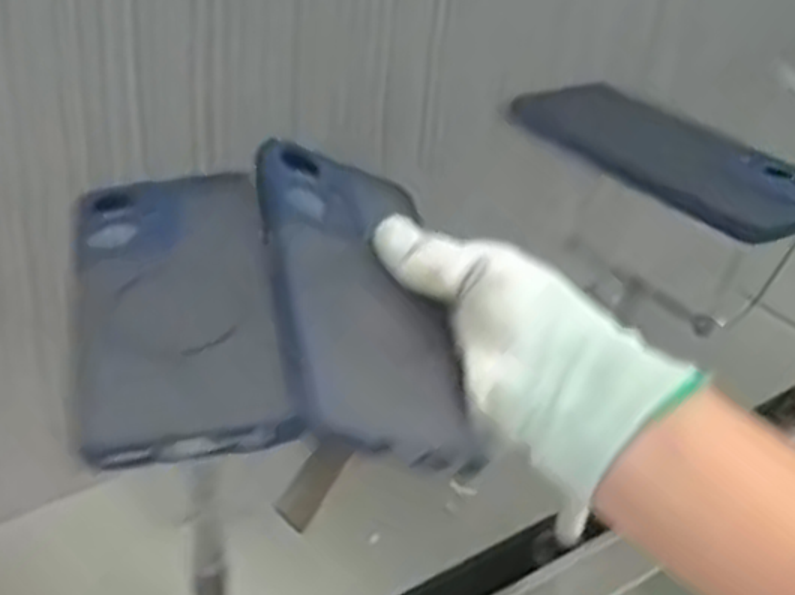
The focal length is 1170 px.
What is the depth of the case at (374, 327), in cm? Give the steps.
Edges: (268, 140), (475, 471)
True span ≈ 15.5 cm
Span in the image = √((475 − 268)² + (471 − 140)²) = 390 px
Depth = focal length × true span / span in the image = 1170 × 15.5 / 390 = 46.5 cm
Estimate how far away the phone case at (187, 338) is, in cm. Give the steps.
Edges: (187, 178), (187, 460)
True span ≈ 10.9 cm
Span in the image = 460 − 178 = 282 px
Depth = focal length × true span / span in the image = 1170 × 10.9 / 282 = 45.2 cm
